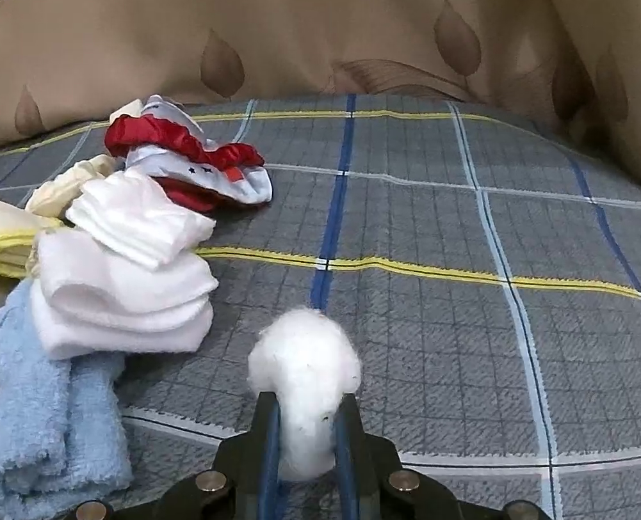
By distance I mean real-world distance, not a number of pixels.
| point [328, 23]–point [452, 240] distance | 0.284 m |
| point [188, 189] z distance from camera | 0.216 m |
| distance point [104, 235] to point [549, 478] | 0.208 m |
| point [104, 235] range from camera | 0.153 m |
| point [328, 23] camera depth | 0.367 m |
